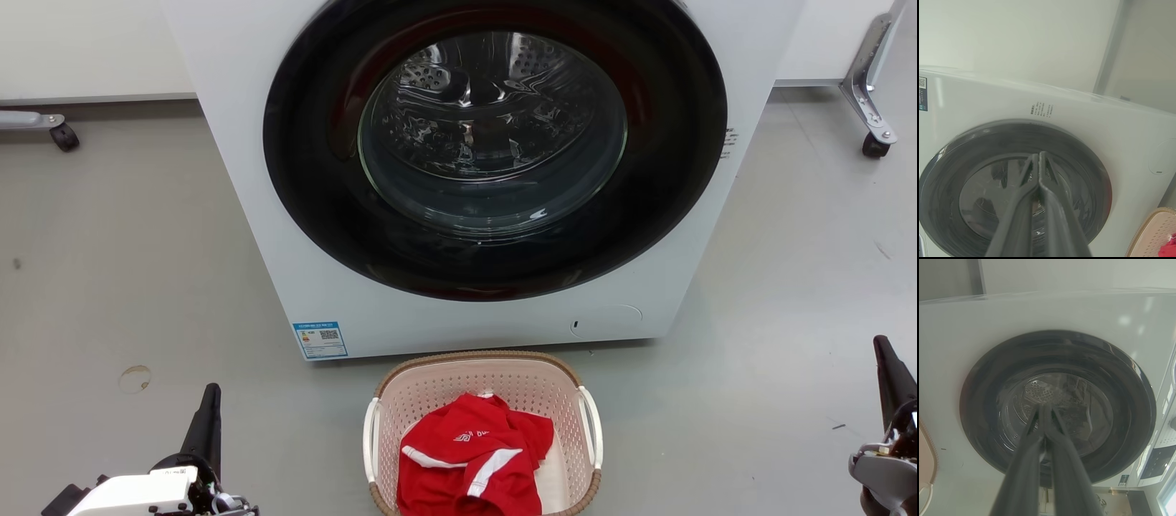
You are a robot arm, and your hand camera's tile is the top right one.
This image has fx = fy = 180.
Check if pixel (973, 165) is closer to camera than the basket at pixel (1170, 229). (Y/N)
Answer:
Y
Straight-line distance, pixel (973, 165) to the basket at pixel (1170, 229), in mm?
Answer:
510 mm
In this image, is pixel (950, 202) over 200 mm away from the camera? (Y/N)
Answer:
Y
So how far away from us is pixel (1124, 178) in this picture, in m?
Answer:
0.468 m
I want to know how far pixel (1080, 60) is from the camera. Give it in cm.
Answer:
93.2 cm
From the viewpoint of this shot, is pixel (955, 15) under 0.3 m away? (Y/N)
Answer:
N
